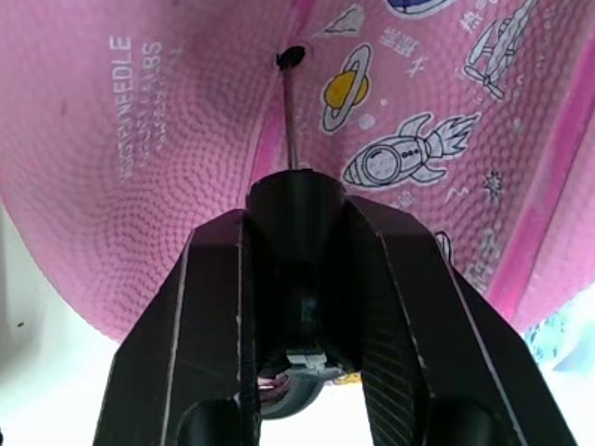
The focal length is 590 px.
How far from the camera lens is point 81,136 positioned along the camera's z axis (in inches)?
4.02

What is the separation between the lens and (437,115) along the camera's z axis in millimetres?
117

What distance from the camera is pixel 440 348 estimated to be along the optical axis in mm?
66

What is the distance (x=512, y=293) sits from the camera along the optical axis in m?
0.111

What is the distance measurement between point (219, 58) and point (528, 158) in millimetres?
60

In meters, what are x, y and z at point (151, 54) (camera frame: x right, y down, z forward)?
(-0.026, -0.030, 0.101)

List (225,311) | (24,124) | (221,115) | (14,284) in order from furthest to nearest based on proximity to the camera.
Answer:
1. (14,284)
2. (221,115)
3. (24,124)
4. (225,311)

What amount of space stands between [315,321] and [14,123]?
0.199ft

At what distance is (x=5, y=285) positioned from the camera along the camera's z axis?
0.190m

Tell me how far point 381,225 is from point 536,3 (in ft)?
0.170

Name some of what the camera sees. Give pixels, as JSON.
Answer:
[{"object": "thin metal needle", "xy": [290, 123]}]

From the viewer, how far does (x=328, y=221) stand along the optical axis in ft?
0.303

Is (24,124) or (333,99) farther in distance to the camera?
(333,99)

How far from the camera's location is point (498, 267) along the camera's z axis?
0.367 ft

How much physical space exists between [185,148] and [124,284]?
0.032m

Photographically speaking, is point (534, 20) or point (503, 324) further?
point (534, 20)

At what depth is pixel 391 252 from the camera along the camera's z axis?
3.04 inches

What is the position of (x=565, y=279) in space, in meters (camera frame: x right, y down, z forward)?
(0.046, 0.010, 0.106)
